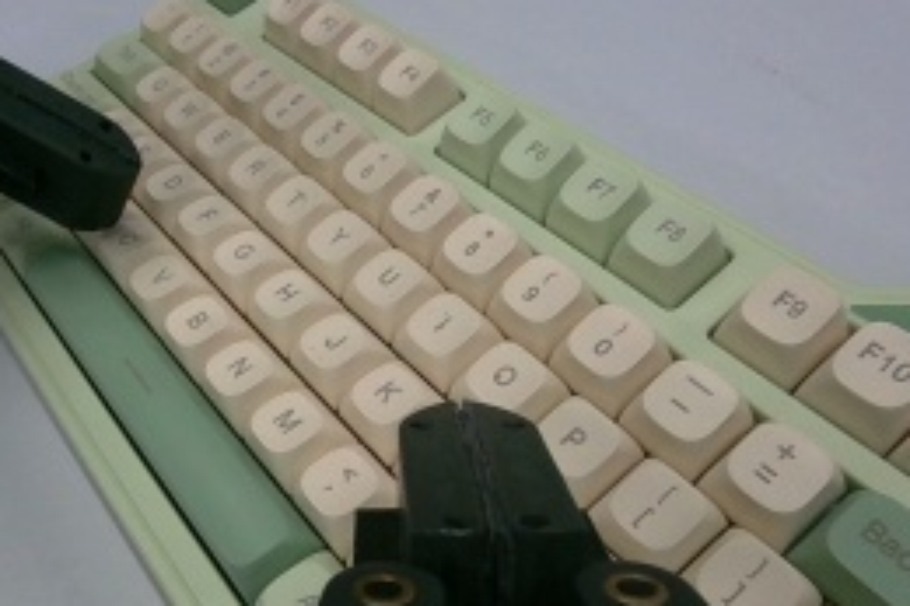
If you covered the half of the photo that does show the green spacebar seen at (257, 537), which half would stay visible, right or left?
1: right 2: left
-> 1: right
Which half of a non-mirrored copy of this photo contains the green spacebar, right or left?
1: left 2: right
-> 1: left
